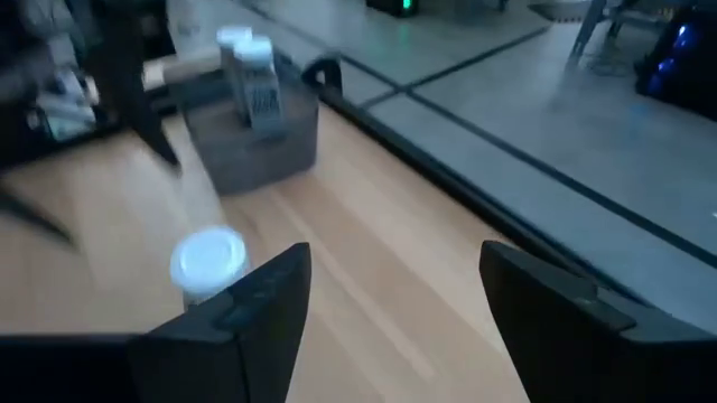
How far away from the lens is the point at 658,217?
158.3 cm

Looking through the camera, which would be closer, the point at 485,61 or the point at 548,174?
the point at 548,174

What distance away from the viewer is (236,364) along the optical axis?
56mm

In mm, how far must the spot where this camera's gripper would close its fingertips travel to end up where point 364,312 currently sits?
217

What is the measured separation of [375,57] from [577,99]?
1.398m

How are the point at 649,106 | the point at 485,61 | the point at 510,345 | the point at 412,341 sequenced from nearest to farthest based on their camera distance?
the point at 510,345
the point at 412,341
the point at 649,106
the point at 485,61

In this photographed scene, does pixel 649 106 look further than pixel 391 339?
Yes

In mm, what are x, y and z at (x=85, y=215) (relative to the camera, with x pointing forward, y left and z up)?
(388, 293, -15)

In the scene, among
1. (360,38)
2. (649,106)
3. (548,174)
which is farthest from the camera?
(360,38)

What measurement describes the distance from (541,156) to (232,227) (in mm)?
1875

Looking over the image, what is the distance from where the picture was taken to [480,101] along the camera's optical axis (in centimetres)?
227.0

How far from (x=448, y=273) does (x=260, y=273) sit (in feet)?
0.929

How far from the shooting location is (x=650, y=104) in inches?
88.42

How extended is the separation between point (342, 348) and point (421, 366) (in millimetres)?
63

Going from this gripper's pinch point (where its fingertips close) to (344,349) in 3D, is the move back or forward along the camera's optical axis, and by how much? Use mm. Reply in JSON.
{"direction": "forward", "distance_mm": 180}

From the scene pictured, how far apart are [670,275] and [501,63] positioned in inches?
72.09

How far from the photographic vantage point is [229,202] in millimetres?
404

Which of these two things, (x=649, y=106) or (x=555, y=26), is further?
(x=555, y=26)

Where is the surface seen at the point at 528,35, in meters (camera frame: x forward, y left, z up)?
(3.043, -1.434, 1.402)

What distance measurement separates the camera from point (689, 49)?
2.071 meters

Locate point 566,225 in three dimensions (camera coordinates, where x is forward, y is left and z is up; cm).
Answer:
(154.9, -89.2, -10.2)

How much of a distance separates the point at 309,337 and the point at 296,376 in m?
0.031

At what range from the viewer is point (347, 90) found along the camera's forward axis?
2375 mm

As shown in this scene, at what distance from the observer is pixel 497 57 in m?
2.722

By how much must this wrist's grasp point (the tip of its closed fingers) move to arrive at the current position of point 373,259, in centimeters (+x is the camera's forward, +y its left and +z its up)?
(24.2, -0.5, -3.7)

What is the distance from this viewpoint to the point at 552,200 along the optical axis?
1.652 meters

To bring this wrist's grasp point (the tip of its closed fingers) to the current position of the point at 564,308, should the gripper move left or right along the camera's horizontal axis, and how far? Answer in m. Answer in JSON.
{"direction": "right", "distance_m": 0.030}
